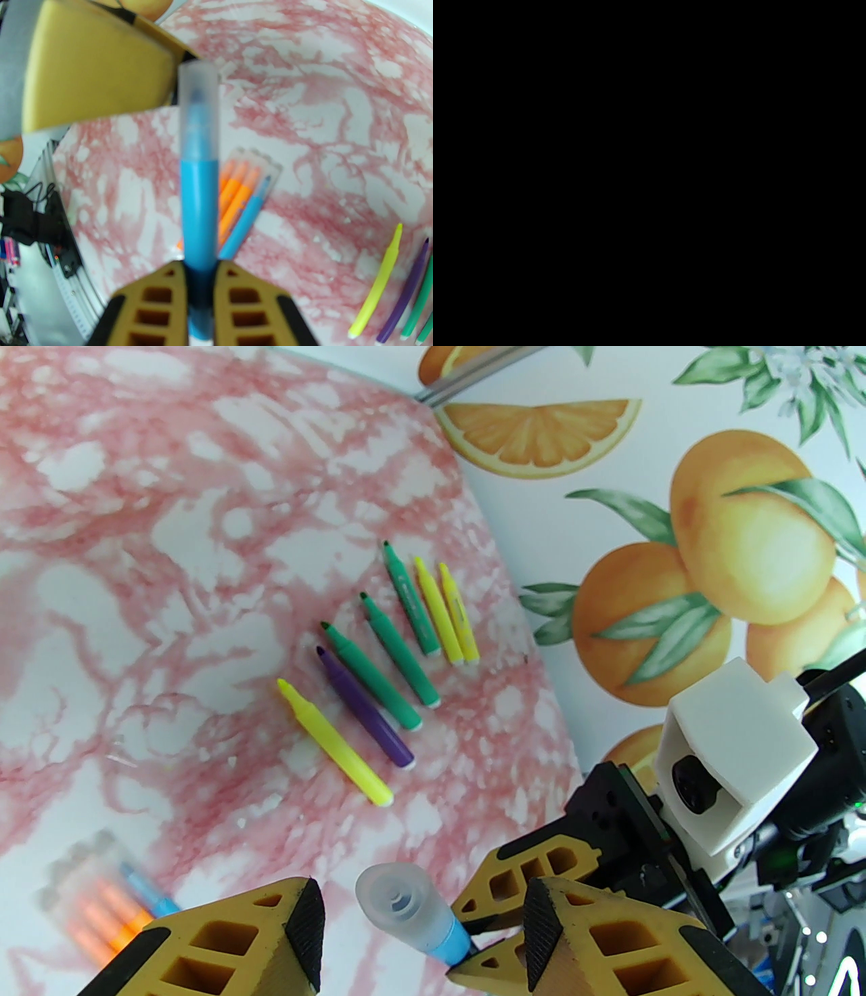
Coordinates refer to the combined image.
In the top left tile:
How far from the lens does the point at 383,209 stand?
0.538 ft

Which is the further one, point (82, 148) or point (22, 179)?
point (22, 179)

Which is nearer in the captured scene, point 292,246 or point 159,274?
point 159,274

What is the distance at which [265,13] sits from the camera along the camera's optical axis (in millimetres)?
330

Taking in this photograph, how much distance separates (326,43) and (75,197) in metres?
0.509

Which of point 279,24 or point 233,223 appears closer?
point 233,223

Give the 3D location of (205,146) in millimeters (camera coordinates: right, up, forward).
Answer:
(1, 6, 77)

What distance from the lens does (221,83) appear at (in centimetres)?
31.1

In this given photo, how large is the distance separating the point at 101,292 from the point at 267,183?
11.58 inches

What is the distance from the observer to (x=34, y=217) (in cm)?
30.2

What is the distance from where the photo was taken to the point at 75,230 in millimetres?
355

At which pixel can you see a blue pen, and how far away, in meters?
[199,203], 0.079 meters

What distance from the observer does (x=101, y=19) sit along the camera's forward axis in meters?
0.041

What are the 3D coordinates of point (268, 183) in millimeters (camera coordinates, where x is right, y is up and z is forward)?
(69, -20, 229)

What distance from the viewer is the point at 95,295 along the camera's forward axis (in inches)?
11.23

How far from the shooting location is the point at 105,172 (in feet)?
1.183

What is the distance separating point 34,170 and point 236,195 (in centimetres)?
63.6
